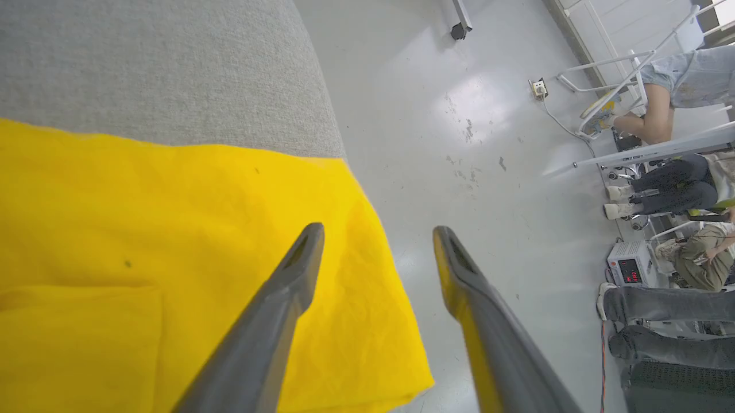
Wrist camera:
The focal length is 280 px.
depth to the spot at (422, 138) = 85.7 cm
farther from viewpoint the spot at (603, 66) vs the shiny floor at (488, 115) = The spot at (603, 66)
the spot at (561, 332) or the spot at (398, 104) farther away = The spot at (561, 332)
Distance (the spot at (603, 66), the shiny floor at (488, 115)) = 190.6 cm
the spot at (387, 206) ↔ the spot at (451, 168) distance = 30.9 cm
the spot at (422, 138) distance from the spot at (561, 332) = 89.7 cm
